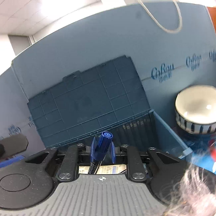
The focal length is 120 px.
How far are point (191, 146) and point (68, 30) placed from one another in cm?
29.2

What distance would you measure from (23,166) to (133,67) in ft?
0.621

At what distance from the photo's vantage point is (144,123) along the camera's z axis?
0.659ft

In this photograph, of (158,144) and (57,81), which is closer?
(57,81)

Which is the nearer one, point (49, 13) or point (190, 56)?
point (190, 56)

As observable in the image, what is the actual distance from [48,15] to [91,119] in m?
3.781

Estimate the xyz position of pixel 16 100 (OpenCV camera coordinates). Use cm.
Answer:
(-20.3, -1.8, 22.1)

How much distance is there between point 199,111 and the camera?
165 mm

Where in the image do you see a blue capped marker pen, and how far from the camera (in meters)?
(104,144), 0.104 meters

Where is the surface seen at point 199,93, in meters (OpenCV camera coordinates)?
(0.180, -0.029, 0.193)

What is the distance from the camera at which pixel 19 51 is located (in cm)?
246.8

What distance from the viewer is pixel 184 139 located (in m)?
0.189

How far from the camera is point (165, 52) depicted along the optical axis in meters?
0.190

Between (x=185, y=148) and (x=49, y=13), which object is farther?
(x=49, y=13)

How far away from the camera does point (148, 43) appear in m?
0.183

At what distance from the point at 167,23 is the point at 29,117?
13.55 inches

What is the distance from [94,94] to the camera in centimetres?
19.5

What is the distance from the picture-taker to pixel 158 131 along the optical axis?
7.65 inches
